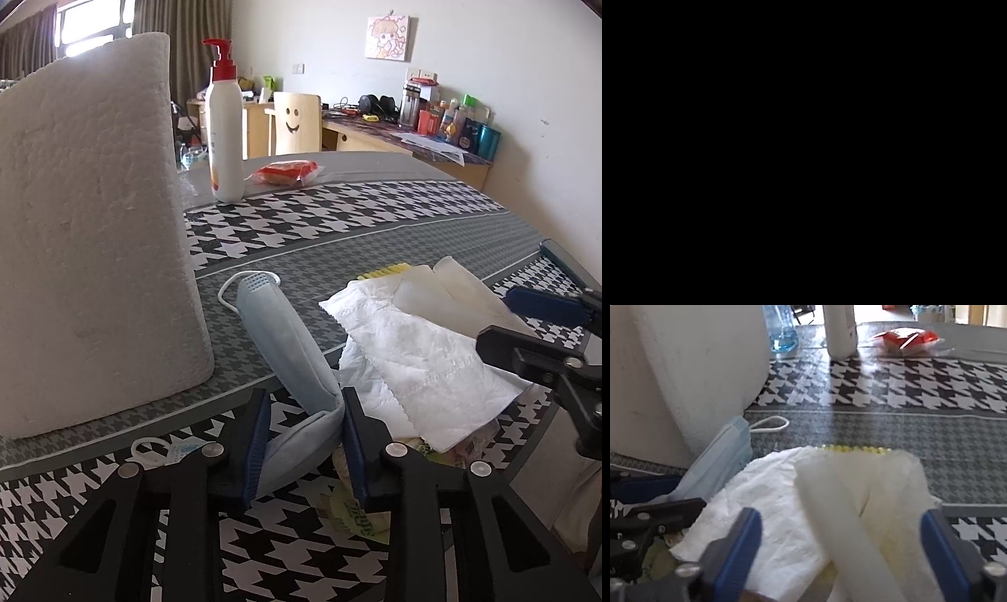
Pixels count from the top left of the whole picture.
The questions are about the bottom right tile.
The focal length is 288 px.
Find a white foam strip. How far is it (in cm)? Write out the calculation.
Position in the image: (850, 550)
Opposite edges: (824, 551), (866, 530)
Size in pixels = √((866 - 824)² + (551 - 530)²) = 47 px
Physical size ≈ 2.2 cm
Distance = focal length × physical size / size in pixels = 288 × 2.2 / 47 = 13.5 cm
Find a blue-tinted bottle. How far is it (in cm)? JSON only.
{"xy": [778, 316], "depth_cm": 39.0}
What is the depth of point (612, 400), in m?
0.20
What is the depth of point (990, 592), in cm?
6.4
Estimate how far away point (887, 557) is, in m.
0.12
